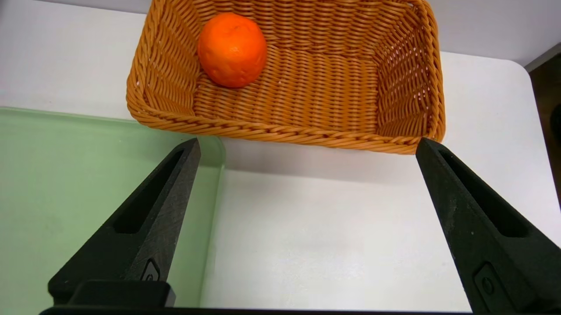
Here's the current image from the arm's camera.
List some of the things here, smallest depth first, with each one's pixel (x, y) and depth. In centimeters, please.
1. orange fruit: [232, 48]; 28.1 cm
2. green plastic tray: [62, 176]; 30.8 cm
3. brown wicker basket: [364, 75]; 36.3 cm

